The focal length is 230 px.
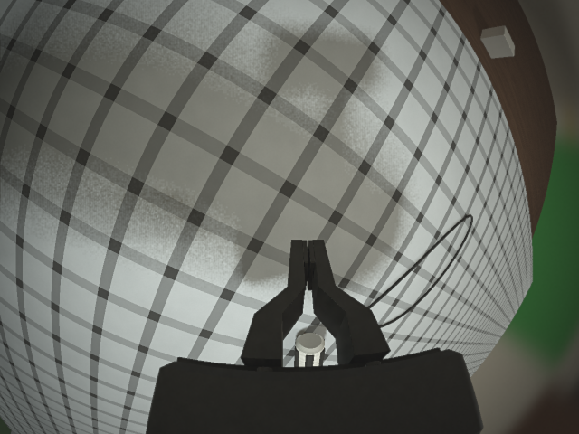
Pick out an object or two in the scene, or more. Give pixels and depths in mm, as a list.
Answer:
- screwdriver (308, 350): 162 mm

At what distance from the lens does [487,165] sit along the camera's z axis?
21.4 centimetres

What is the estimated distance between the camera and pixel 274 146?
132 millimetres

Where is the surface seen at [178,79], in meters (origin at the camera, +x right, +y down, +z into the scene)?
(-0.061, -0.076, 0.103)

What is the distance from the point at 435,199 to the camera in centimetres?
19.1

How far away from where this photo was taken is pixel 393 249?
0.189m

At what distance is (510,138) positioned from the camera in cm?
22.9

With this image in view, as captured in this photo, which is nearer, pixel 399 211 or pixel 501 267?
pixel 399 211

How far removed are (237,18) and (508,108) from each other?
8.347ft

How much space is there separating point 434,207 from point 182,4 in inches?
10.08

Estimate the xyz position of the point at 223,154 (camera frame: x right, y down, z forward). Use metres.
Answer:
(-0.037, -0.035, 0.124)

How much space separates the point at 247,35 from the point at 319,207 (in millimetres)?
119

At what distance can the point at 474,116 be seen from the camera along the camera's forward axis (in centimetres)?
18.5

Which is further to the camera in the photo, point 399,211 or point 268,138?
point 399,211

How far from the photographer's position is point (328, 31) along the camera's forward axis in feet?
0.390

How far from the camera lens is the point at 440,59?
15.1 cm

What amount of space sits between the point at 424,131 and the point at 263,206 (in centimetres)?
14.7

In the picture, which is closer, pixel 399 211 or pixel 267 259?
pixel 267 259
